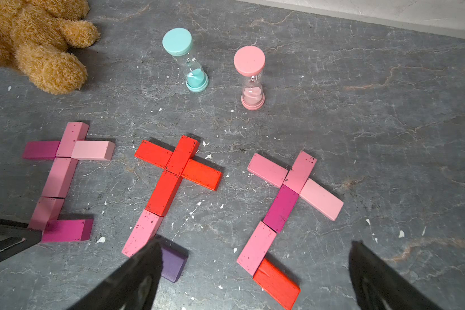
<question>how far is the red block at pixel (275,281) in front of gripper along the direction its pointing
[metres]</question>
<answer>Still 0.09 metres.</answer>
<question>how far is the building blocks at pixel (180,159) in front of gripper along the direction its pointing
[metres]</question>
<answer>Still 0.20 metres.</answer>
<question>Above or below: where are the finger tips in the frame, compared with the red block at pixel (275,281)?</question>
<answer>The finger tips appear above the red block at pixel (275,281) in the frame.</answer>
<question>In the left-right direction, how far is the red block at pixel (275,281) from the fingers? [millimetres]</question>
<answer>Best guess: 22 millimetres to the right.</answer>
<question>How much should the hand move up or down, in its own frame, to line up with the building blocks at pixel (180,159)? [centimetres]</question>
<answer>Move 7 centimetres down.</answer>
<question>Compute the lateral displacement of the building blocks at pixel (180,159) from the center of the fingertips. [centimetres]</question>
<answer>13 centimetres to the left, roughly.</answer>
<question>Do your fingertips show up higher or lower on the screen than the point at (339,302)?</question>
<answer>The fingertips are higher in the frame.</answer>
